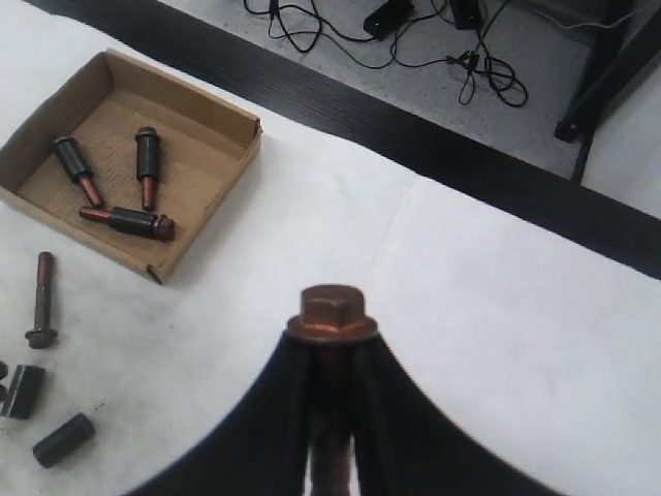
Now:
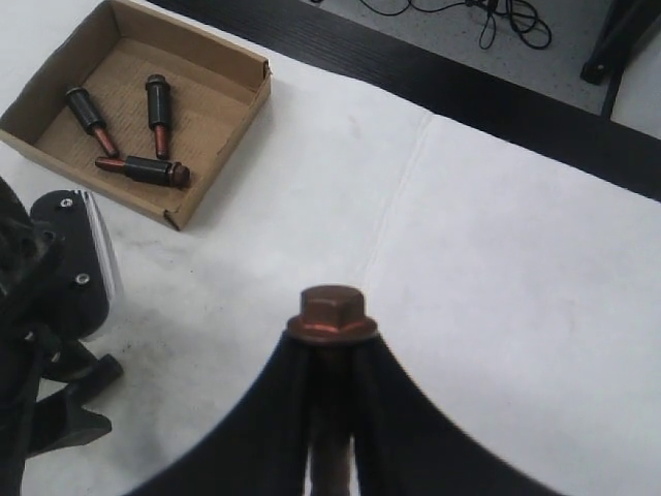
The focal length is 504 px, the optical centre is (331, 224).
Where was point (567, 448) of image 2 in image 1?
out of view
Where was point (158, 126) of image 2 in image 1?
[146, 178]
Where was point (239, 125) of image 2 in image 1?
[227, 180]
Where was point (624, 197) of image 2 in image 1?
[600, 264]
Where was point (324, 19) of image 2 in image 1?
[316, 79]
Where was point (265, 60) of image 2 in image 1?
[258, 118]
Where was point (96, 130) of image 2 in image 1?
[82, 180]
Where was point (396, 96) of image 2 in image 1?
[382, 157]
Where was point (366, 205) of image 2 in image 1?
[350, 263]
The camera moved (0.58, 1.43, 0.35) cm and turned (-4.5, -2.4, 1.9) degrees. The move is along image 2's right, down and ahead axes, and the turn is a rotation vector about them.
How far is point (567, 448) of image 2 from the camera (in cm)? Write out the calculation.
Match in image 1: out of view, so can't triangulate
Depth by eye ≈ 35.2 cm
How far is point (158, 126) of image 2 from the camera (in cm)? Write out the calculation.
Match in image 1: (146, 178)
Lens distortion: small
Corrected for the turn = (146, 178) rotated by (4.5, 2.4, -1.9) degrees = (166, 144)
Parallax in y = 144 − 126 = 18 px
Pixels from centre = 144 − 224 = -80 px
Depth = (focal length × move down − pixels from centre × move ahead) ÷ parallax = (504 × 1.43 − (-80) × 0.35) ÷ 18 = (720.72 − (-28)) ÷ 18 = 748.72 ÷ 18 = 41.6 cm
